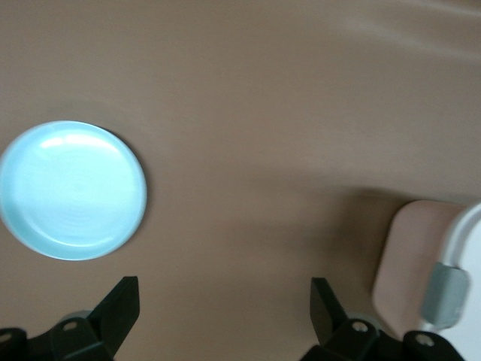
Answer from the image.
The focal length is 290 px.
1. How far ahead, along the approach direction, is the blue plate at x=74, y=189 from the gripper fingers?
0.232 m
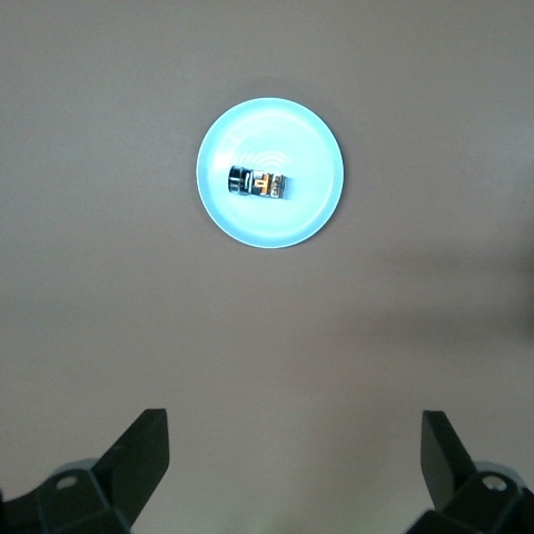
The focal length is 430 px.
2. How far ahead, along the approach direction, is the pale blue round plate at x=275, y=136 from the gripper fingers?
0.399 m
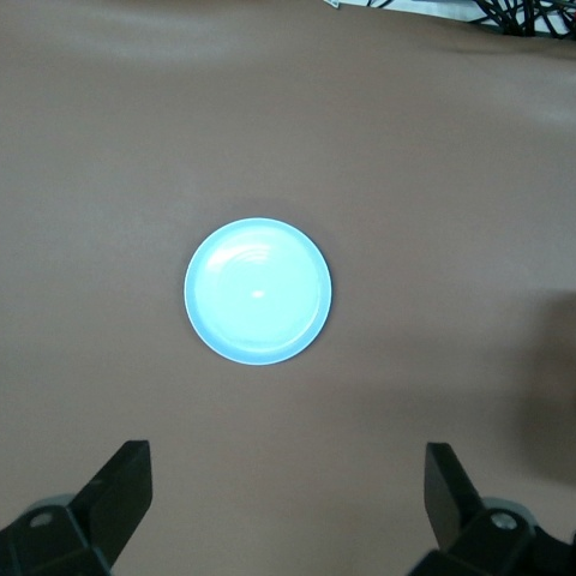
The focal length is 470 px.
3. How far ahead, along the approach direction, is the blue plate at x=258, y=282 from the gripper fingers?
0.440 m
